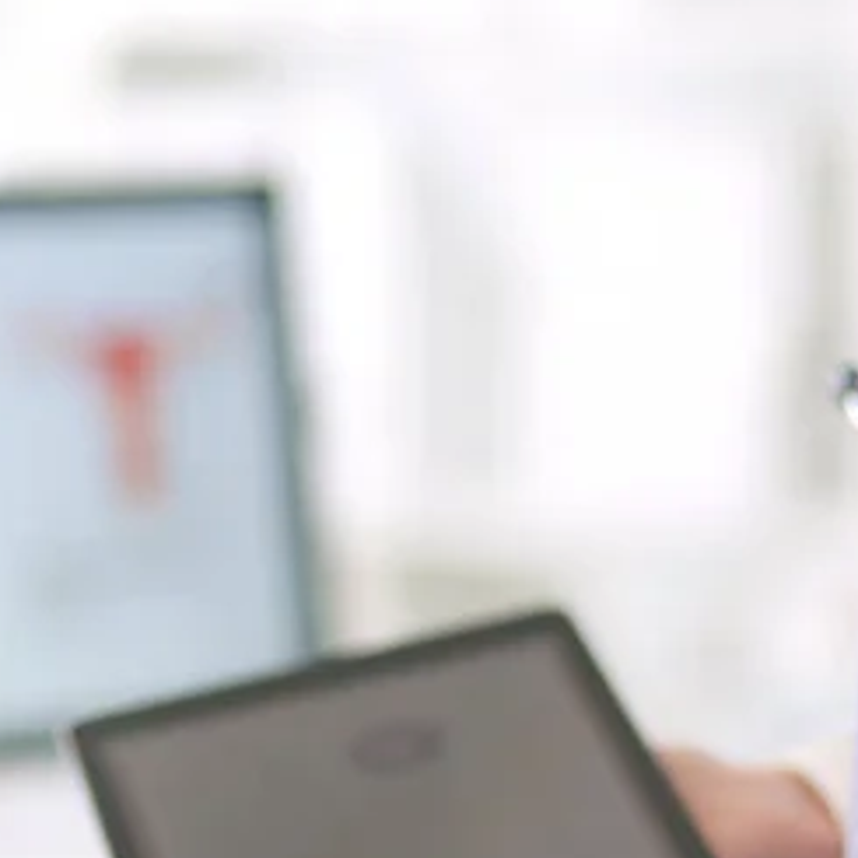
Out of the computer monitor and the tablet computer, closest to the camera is the tablet computer.
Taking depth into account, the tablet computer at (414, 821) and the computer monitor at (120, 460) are seventy-two centimetres apart.
